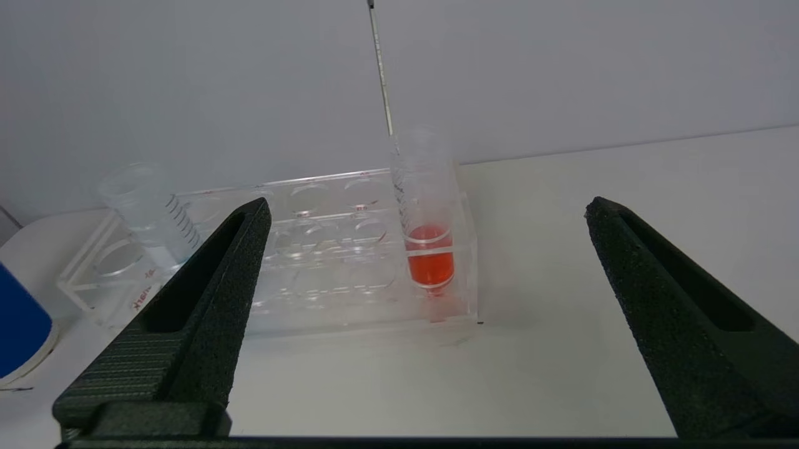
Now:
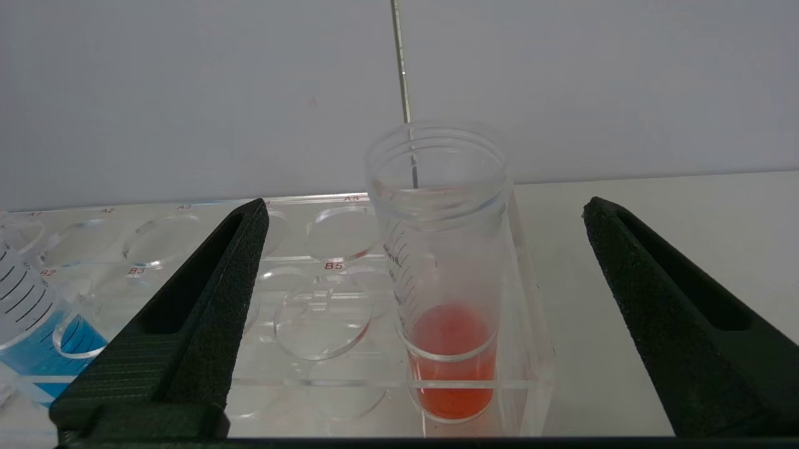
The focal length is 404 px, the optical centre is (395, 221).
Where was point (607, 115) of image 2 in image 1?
[523, 112]
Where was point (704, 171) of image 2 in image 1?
[593, 147]
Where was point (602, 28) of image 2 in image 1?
[512, 58]
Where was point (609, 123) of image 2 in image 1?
[525, 118]
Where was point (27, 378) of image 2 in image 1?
hidden
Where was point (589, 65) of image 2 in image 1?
[507, 81]
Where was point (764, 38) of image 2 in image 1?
[612, 61]
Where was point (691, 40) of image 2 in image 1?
[568, 63]
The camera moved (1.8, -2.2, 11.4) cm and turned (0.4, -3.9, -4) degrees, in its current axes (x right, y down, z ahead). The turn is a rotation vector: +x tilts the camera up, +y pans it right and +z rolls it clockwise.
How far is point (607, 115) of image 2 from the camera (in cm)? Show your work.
Match in image 1: (523, 112)
Lens distortion: small
Corrected for the turn = (523, 112) rotated by (-0.4, 3.9, 4) degrees = (561, 123)
Shift in x = 561 - 607 = -46 px
Pixels from centre = 561 - 395 = 166 px
Depth = (focal length · move right - pixels from centre · move ahead) / shift = (404 · 1.8 - 166 · 11.4) / (-46) = (727.2 - 1892.4) / (-46) = -1165.2 / (-46) = 25.3 cm
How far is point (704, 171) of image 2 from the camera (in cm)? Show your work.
Match in image 1: (593, 147)
Lens distortion: small
Corrected for the turn = (593, 147) rotated by (-0.4, 3.9, 4) degrees = (633, 163)
Shift in x = 633 - 704 = -71 px
Pixels from centre = 633 - 395 = 238 px
Depth = (focal length · move right - pixels from centre · move ahead) / shift = (404 · 1.8 - 238 · 11.4) / (-71) = (727.2 - 2713.2) / (-71) = -1986 / (-71) = 28.0 cm
